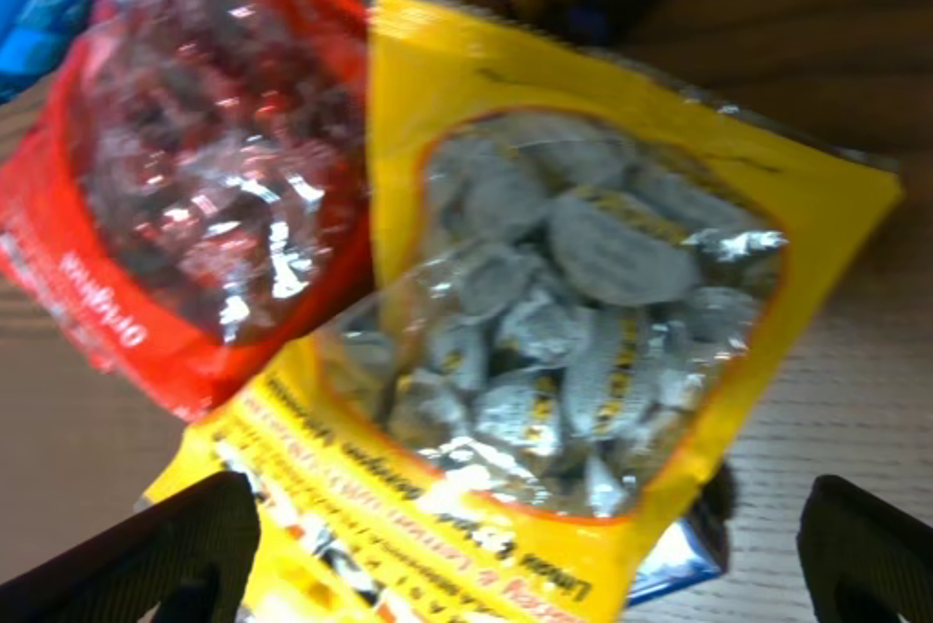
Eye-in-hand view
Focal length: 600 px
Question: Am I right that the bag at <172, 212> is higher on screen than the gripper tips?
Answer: Yes.

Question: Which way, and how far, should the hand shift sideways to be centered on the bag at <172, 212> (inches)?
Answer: About 3.3 in left, I think.

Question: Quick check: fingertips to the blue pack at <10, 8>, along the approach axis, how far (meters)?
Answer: 0.105 m forward.

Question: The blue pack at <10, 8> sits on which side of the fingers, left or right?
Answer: For the blue pack at <10, 8>, it's left.

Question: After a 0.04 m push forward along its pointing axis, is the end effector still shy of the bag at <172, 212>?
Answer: yes

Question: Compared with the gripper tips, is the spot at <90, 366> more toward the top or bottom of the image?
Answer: The spot at <90, 366> is closer to the top edge than the gripper tips.

